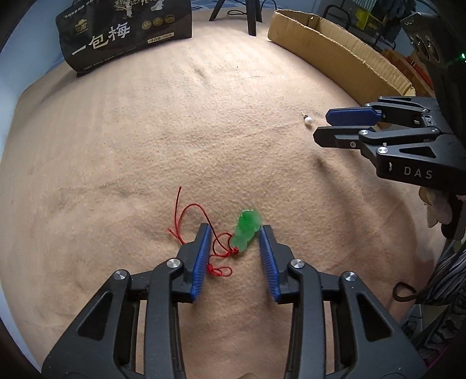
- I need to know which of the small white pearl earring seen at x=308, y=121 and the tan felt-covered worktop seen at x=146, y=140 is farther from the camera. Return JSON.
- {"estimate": "small white pearl earring"}
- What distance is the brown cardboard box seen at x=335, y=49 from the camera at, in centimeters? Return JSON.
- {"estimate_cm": 15.9}
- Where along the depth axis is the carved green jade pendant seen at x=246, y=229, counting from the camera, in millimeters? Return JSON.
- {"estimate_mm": 121}
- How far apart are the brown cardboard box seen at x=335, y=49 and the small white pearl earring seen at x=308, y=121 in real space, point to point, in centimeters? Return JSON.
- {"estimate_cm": 13.0}
